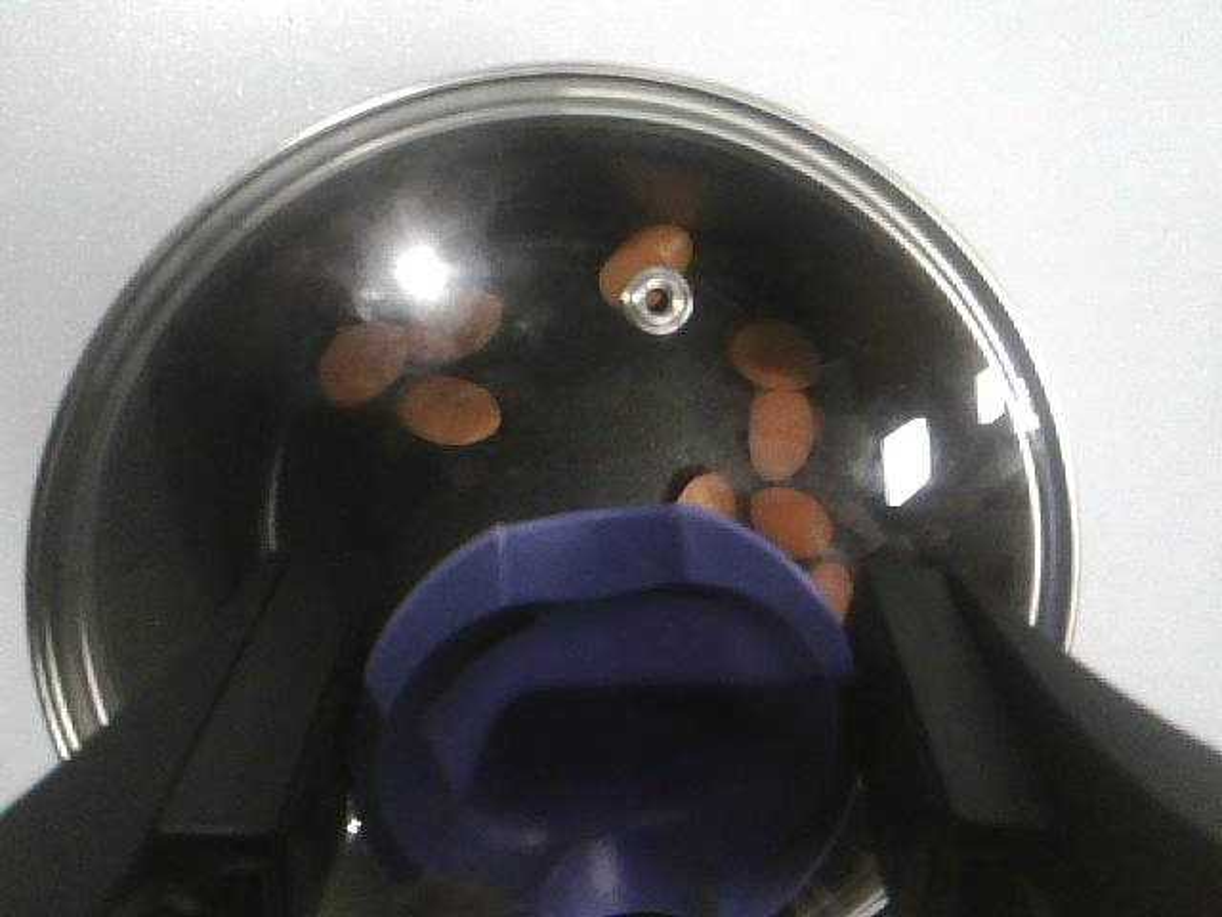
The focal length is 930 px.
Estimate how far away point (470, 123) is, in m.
0.14
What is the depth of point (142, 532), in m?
0.16
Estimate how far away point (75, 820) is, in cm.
7.1
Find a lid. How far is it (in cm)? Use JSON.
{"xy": [510, 297], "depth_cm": 22.1}
